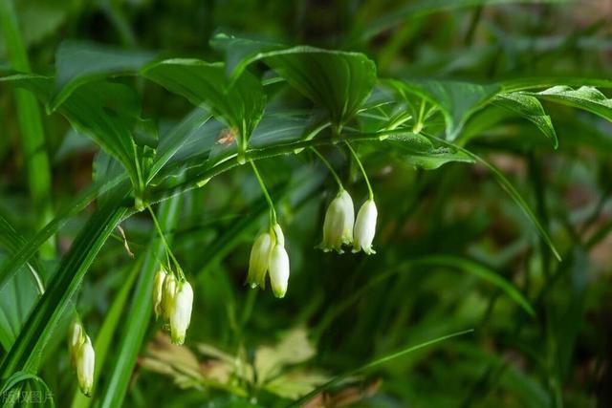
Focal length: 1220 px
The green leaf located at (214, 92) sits 14.1 in from the camera.
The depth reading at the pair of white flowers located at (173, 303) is 15.6 in.
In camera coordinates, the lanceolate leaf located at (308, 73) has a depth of 14.2 in.
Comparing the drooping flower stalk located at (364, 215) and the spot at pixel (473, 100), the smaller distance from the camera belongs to the spot at pixel (473, 100).
